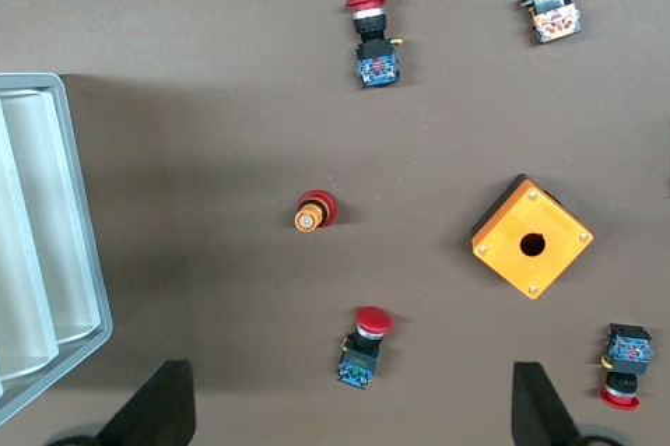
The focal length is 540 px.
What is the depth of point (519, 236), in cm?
46.5
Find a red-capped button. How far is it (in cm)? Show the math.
Location: (374, 320)
Edge pixels: (357, 320), (392, 320)
Size in pixels = 392 - 357 = 35 px
True size ≈ 3.7 cm
Depth = focal length × true size / size in pixels = 540 × 3.7 / 35 = 57.1 cm
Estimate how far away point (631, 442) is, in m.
0.572
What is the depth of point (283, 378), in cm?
59.2
